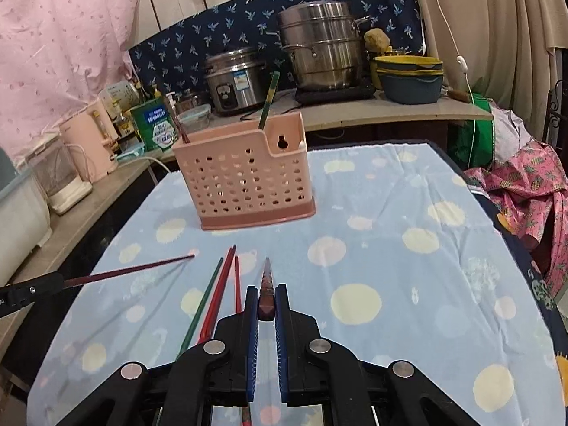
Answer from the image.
the pink perforated utensil holder @ (245, 176) width	17.7 cm.
the blue dotted cloth @ (401, 268) camera range	27.5 cm.
distance camera to the pink perforated utensil holder @ (245, 176)	36.1 cm.
Euclidean distance the red chopstick @ (221, 288) to the blue dotted cloth @ (401, 268)	21.5 cm.
